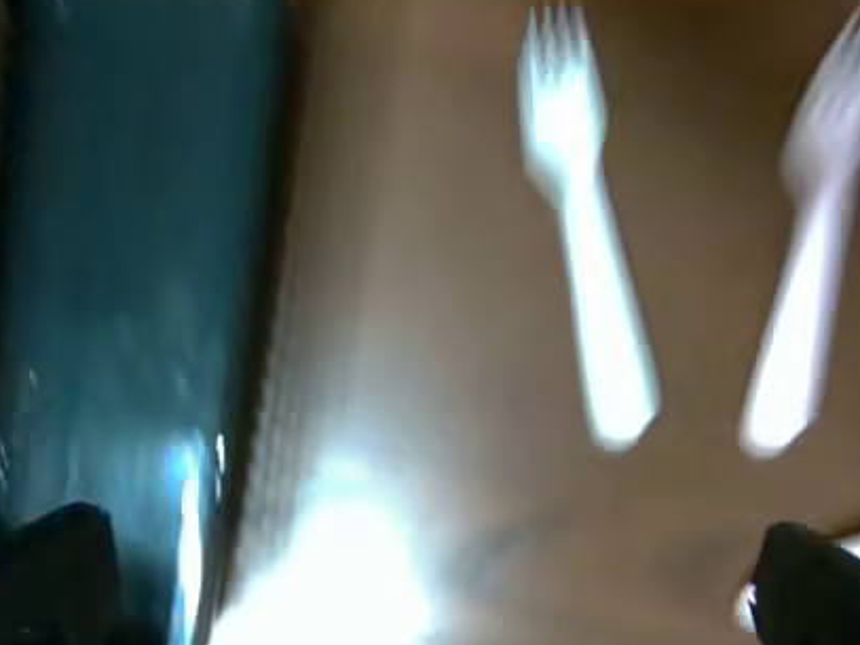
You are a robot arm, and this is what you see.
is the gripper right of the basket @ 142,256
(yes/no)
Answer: Yes.
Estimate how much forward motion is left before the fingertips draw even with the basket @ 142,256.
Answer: 0.182 metres.
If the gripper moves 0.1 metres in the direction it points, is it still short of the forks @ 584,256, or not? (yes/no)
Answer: Yes.
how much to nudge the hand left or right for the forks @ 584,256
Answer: 0.060 metres to the right.
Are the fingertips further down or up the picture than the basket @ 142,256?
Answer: Down.
